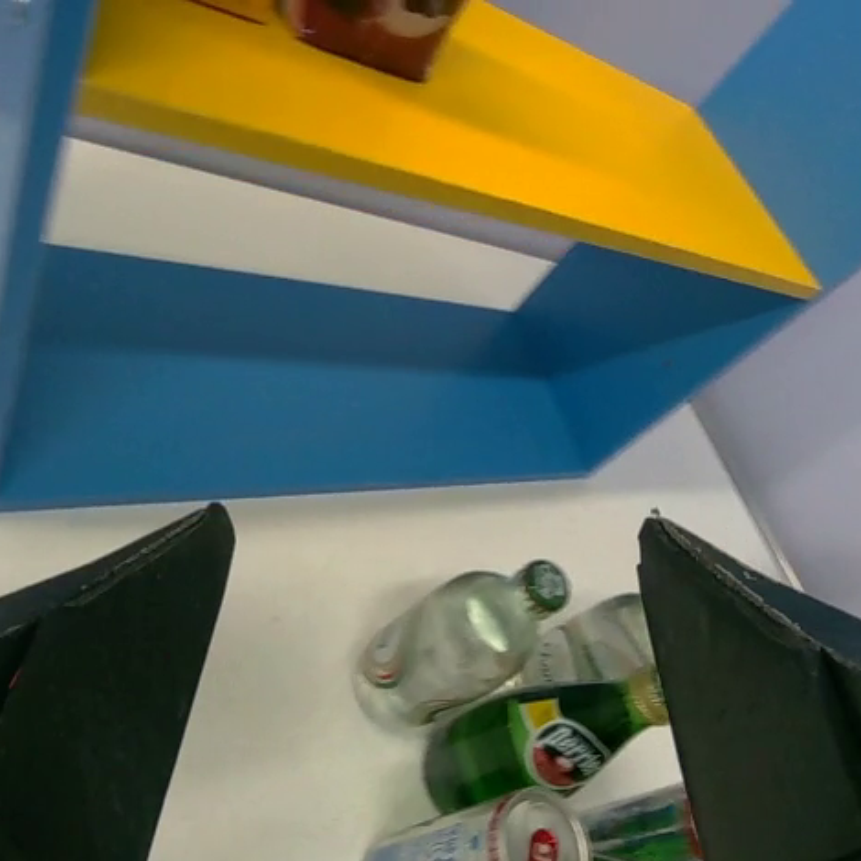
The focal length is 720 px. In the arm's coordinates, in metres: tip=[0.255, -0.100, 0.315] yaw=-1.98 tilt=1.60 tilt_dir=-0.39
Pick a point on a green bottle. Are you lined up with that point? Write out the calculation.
Green bottle: pixel (546, 737)
Where the gripper would land if lowered straight down: (114, 833)
Gap right in the image ≈ 0.176 m
Gap up in the image ≈ 0.048 m
Image right, in the arm's axes = (cos(yaw), sin(yaw)) = (cos(-1.98), sin(-1.98)) = (-0.398, -0.917)
Image up, in the arm's axes = (-sin(yaw), cos(yaw)) = (0.917, -0.398)
Move = gap right × image right + gap up × image up = 0.176 × (-0.398, -0.917) + 0.048 × (0.917, -0.398) = (-0.026, -0.180) m
Target = tip + move = (0.255, -0.100) + (-0.026, -0.180) = (0.229, -0.280) m
Length of the move = √((-0.026)² + (-0.180)²) = 0.182 m
Lined up (within 0.02 m)? 0.182 ≥ 0.02, so no
